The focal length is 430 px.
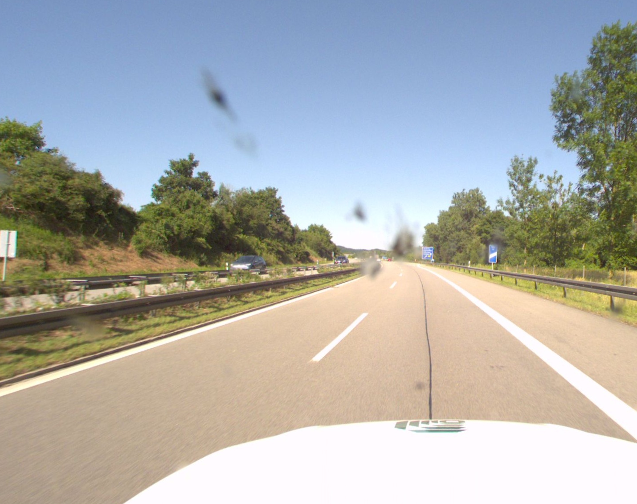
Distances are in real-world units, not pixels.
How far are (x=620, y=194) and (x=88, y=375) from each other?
2601 centimetres

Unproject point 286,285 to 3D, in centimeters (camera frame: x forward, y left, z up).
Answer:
(2121, 126, -157)

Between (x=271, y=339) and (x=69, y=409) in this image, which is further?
(x=271, y=339)

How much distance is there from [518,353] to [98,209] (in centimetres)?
4018

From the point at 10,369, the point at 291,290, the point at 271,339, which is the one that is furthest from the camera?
the point at 291,290

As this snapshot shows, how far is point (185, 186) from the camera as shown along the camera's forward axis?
64223mm

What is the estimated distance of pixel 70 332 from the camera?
9.12m

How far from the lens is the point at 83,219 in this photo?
39360 mm

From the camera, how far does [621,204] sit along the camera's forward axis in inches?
811

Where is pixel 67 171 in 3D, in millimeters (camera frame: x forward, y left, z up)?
(40483, 19064, 6254)

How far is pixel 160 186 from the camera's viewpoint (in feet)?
211

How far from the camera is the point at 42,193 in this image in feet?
116

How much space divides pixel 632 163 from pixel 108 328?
1031 inches

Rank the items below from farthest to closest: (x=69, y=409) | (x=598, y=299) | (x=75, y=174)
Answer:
(x=75, y=174) > (x=598, y=299) > (x=69, y=409)

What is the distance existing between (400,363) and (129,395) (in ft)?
11.0

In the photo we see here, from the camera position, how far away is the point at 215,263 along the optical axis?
5415cm

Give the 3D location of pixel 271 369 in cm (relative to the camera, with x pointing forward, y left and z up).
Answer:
(646, 58, -165)

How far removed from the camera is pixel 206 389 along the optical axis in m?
5.83

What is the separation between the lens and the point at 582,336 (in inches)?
278

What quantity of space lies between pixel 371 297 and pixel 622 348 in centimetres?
1189

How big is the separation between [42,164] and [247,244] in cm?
3022

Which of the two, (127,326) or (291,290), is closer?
(127,326)

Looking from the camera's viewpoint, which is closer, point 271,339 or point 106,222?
point 271,339
